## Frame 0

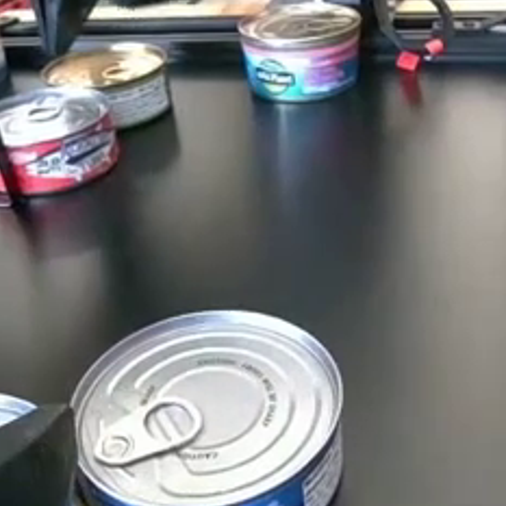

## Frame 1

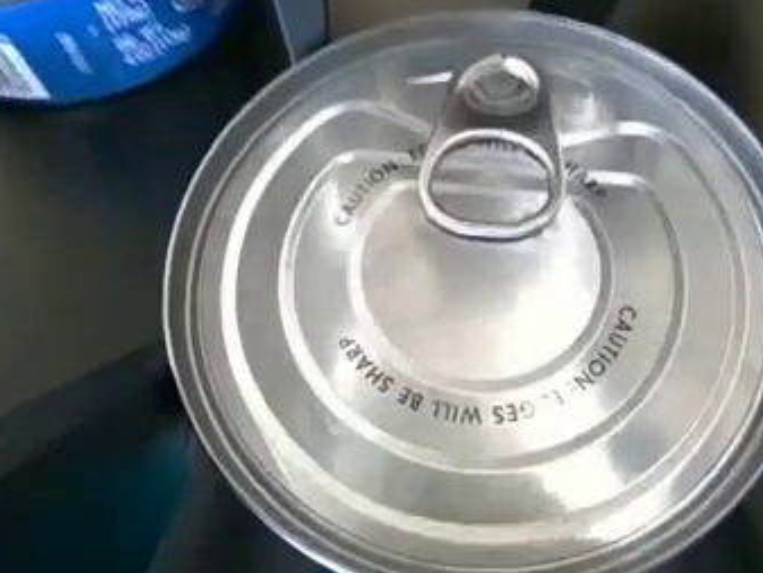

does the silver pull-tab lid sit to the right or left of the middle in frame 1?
right
